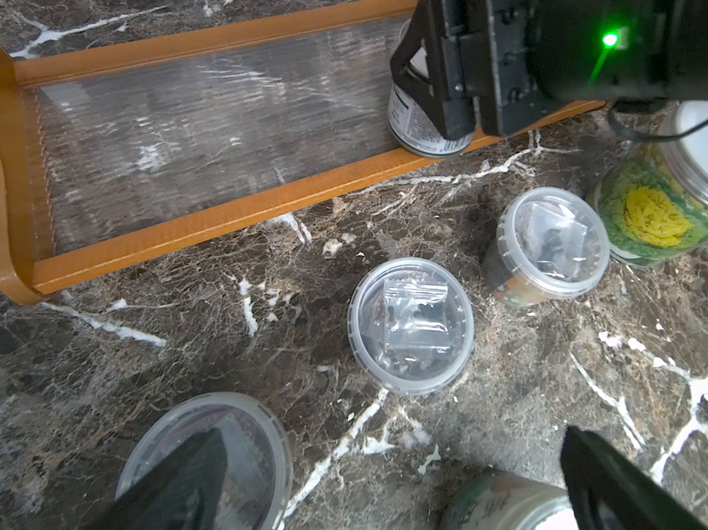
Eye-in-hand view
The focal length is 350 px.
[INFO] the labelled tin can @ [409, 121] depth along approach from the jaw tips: 214 millimetres
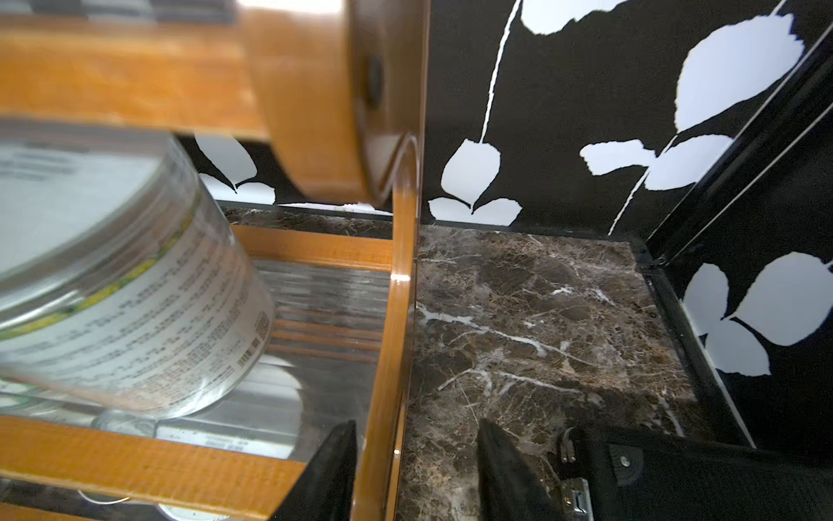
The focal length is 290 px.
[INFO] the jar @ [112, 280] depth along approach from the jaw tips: 7 millimetres
